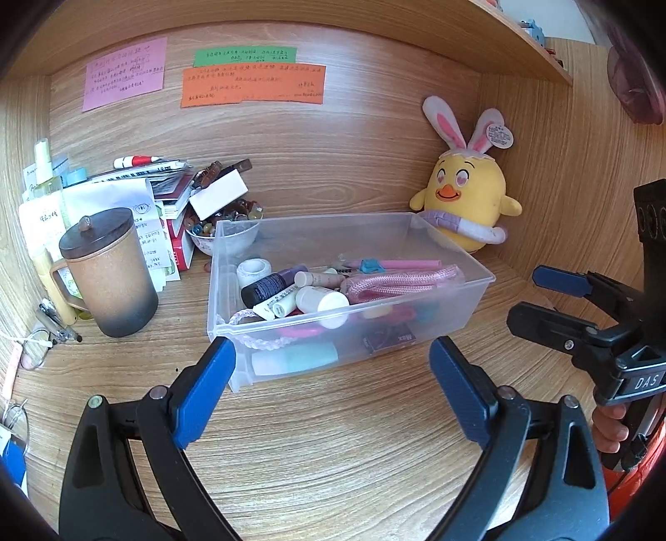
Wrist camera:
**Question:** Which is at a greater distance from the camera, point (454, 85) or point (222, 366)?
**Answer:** point (454, 85)

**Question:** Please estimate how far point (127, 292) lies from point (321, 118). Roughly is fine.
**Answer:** 0.34 metres

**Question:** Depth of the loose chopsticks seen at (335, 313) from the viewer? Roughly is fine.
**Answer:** I can't find the loose chopsticks in this picture.

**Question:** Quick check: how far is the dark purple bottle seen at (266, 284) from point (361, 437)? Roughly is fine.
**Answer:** 0.17 metres

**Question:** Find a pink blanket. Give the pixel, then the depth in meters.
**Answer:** I don't see any pink blanket in this image.

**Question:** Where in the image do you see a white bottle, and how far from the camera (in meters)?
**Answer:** (322, 299), 0.19 metres

